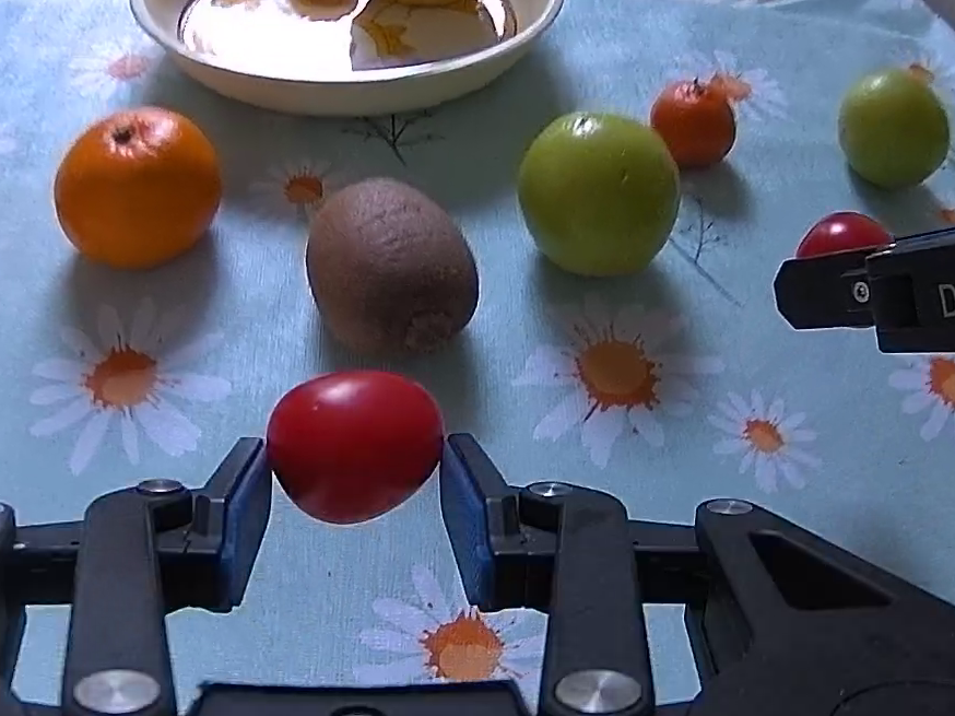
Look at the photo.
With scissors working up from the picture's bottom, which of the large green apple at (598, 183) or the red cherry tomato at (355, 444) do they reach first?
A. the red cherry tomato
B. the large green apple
A. the red cherry tomato
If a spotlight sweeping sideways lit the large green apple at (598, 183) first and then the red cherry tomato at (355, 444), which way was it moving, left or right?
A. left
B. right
A. left
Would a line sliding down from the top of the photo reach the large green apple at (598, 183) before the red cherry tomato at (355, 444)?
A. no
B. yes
B. yes
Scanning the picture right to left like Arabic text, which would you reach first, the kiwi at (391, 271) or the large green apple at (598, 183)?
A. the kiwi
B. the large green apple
B. the large green apple
